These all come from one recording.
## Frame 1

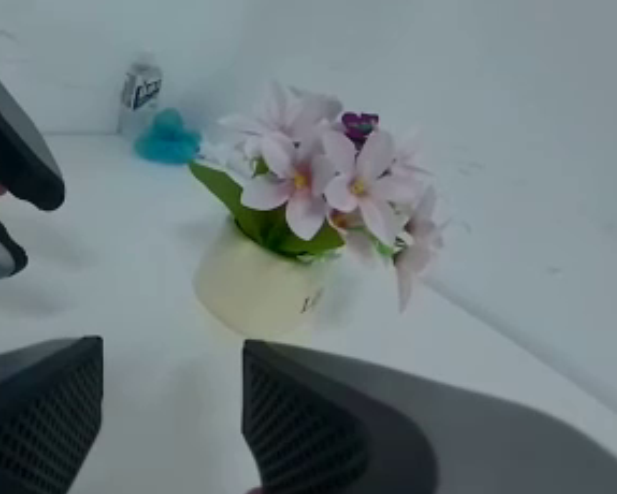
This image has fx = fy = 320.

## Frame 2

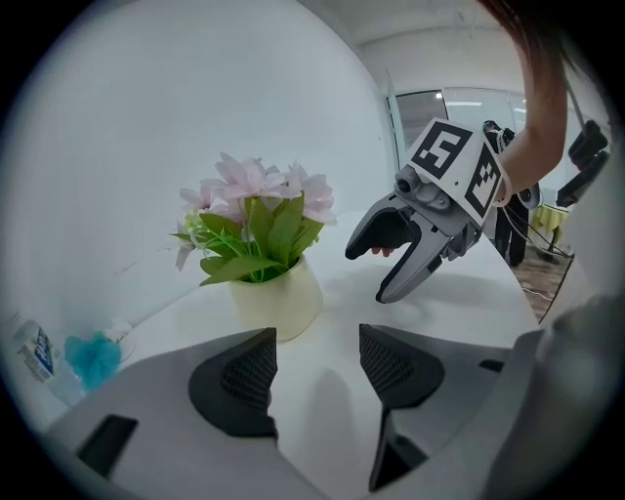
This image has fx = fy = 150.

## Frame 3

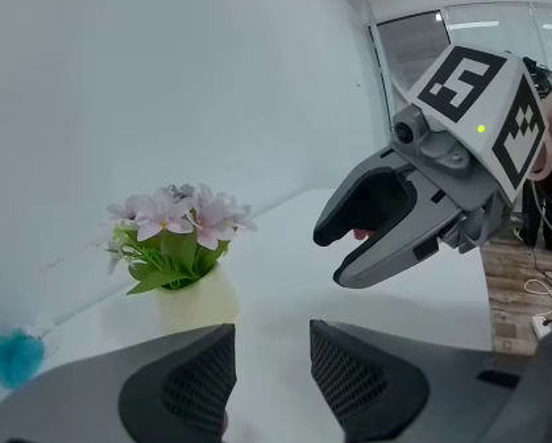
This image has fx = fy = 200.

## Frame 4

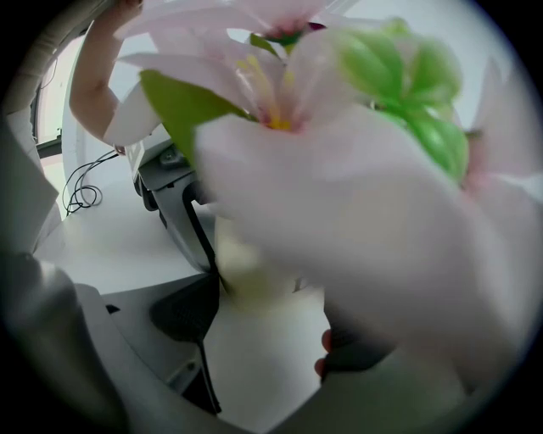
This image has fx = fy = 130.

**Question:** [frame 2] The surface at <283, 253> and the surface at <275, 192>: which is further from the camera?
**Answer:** the surface at <283, 253>

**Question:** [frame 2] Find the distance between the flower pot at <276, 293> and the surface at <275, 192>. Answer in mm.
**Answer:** 92 millimetres

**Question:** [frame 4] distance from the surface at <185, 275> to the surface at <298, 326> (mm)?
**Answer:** 121 millimetres

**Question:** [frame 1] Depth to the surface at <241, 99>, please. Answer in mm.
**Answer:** 586 millimetres

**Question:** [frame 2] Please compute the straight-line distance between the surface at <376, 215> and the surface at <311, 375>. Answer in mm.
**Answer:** 201 millimetres

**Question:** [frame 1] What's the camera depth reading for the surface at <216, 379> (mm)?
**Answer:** 232 millimetres

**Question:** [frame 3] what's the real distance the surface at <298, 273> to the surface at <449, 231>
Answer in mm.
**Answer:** 256 millimetres

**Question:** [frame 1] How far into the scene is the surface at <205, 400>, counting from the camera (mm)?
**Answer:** 214 millimetres

